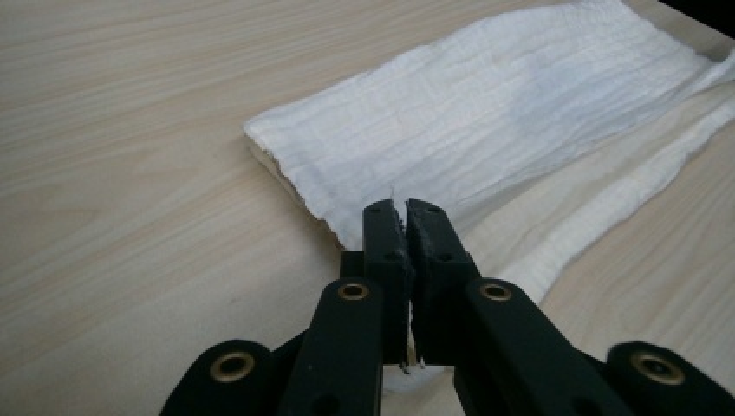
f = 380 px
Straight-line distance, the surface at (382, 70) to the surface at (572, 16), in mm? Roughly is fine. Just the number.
160
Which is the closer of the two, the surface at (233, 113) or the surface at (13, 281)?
surface at (13, 281)
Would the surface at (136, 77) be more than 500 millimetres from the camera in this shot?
No
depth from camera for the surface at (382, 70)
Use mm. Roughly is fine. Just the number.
215
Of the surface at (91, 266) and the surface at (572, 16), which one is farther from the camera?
surface at (572, 16)
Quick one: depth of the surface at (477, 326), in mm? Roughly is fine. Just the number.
65
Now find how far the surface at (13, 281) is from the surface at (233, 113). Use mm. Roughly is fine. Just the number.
114
